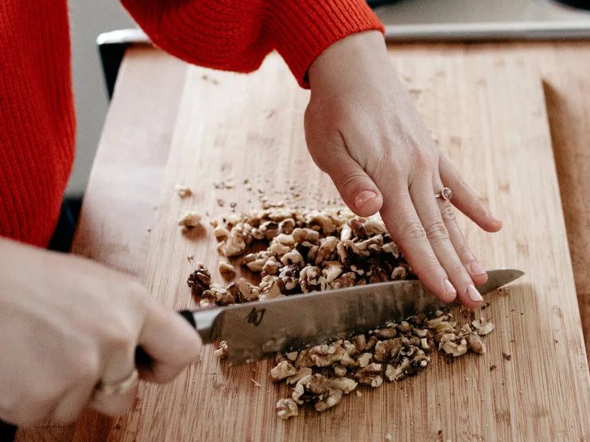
### What's the difference between how far the chef's knife located at (317, 315) is and how far point (1, 295) is from the camera? (Unit: cm) Just the number.
14.0

### please estimate depth for the ribbed sweater cuff located at (317, 11)
(Unit: cm) Just the number.
89.7

### What's the distance to point (362, 72) from the camera position? (Unit: cm) Just the number.
89.7

### Report the depth value at point (401, 406). (Unit: cm) Just the number.
82.0

### depth of point (155, 214)
(Unit: cm) Just the number.
95.0

